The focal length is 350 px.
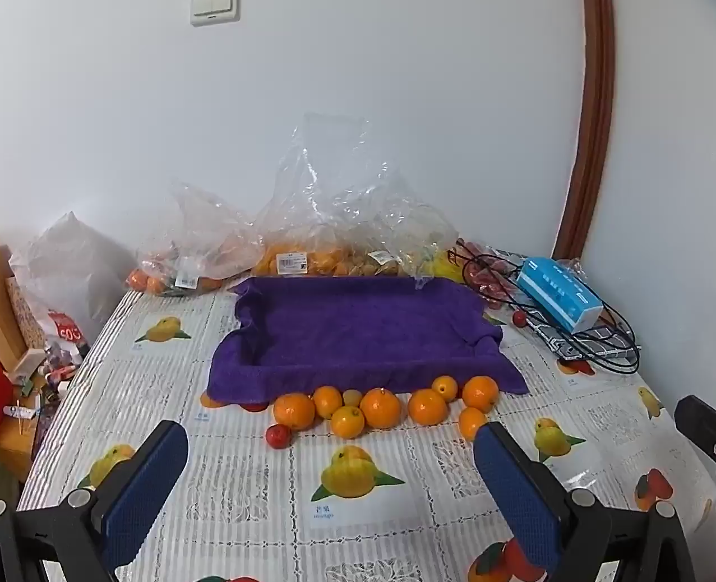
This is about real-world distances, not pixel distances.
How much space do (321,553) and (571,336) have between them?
0.489m

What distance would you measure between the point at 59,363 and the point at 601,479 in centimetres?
98.4

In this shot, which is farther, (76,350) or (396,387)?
(76,350)

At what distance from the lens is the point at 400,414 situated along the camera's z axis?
1.123 ft

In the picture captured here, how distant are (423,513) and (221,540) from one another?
0.180 meters

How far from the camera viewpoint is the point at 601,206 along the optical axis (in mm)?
651

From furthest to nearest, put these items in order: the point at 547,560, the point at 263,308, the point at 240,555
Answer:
the point at 263,308 > the point at 240,555 > the point at 547,560

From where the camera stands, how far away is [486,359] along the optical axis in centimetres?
39.9

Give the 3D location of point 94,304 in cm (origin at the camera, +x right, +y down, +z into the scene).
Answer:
(-50.6, 1.2, 52.3)

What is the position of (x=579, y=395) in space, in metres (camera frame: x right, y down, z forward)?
(0.318, 0.137, 0.400)

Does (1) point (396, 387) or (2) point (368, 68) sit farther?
(2) point (368, 68)

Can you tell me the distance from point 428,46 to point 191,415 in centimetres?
71.5

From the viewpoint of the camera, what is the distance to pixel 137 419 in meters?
0.311

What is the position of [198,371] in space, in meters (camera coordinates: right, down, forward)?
(-0.199, 0.098, 0.390)

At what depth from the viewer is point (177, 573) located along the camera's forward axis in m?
0.178

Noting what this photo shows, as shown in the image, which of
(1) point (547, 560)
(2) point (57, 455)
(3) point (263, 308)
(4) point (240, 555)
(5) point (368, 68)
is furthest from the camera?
(5) point (368, 68)

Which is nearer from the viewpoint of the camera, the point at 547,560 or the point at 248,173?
the point at 547,560

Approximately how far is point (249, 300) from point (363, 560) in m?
0.358

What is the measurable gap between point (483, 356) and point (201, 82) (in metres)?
0.647

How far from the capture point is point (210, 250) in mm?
479

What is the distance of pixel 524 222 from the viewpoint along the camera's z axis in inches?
29.36

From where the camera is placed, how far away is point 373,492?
27.5cm

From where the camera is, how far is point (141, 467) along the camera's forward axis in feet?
0.217
